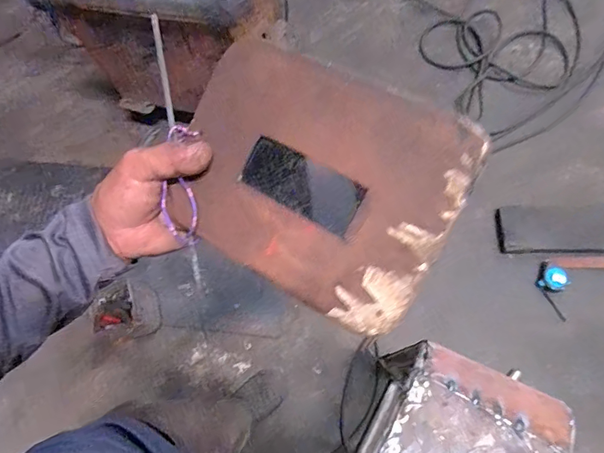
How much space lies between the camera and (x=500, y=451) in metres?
0.52

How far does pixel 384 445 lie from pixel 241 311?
3.026 feet

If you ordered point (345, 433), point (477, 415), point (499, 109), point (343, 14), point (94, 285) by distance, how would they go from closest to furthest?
1. point (94, 285)
2. point (477, 415)
3. point (345, 433)
4. point (499, 109)
5. point (343, 14)

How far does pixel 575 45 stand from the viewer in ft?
5.36

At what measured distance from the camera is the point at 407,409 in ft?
1.77

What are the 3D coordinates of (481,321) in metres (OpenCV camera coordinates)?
(0.562, 0.296, 1.359)

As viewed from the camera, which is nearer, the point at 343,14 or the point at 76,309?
the point at 76,309

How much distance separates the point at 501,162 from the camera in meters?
1.45

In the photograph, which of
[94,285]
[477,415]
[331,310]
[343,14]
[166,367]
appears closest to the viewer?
[331,310]

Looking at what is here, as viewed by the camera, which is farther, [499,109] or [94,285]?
[499,109]

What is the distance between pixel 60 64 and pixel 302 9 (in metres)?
0.97

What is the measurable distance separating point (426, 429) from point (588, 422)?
966 mm

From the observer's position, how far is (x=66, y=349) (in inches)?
54.38

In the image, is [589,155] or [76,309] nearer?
[76,309]

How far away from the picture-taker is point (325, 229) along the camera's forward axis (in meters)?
0.31

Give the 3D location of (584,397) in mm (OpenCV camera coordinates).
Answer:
(790, 479, 1217)

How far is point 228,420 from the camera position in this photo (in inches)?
50.93

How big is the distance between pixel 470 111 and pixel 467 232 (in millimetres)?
468

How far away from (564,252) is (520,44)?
2.706 feet

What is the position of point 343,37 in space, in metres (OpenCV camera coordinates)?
(0.171, -0.783, 1.805)

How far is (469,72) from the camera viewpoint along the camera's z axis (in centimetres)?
161.1

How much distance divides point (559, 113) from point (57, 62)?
1840 mm

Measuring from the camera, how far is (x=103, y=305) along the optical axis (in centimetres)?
131.7
